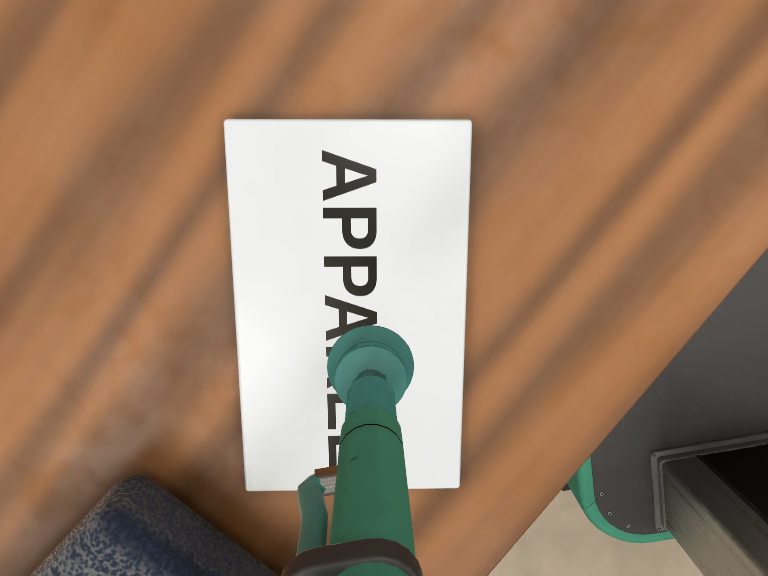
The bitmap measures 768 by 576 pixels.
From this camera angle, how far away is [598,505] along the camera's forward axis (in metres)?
0.97

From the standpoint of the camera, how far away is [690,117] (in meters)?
0.30

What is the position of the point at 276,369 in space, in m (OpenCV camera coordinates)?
(-0.057, 0.043, 0.319)

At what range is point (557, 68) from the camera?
29.3 centimetres

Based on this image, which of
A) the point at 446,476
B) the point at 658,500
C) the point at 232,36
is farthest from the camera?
the point at 658,500

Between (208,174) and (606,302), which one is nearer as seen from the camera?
(208,174)

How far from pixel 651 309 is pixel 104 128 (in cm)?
29.4

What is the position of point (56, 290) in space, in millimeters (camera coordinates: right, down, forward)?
(-169, 1, 312)

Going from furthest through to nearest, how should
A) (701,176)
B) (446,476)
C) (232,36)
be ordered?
(446,476) → (701,176) → (232,36)

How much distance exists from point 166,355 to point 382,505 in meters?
0.23

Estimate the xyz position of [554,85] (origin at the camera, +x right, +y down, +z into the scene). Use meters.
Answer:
(0.083, -0.099, 0.295)

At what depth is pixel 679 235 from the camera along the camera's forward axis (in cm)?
31.5

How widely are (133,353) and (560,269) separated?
230mm

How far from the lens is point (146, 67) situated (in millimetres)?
288

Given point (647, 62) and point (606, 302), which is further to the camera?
point (606, 302)

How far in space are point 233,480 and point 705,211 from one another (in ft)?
0.96

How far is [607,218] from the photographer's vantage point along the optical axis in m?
0.31

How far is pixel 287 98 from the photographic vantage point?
0.29 metres

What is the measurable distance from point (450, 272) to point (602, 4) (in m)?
0.15

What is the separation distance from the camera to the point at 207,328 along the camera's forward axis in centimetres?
31.9

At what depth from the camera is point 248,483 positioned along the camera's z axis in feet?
1.10

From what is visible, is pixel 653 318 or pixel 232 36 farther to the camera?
pixel 653 318

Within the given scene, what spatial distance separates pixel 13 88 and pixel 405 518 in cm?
28.1
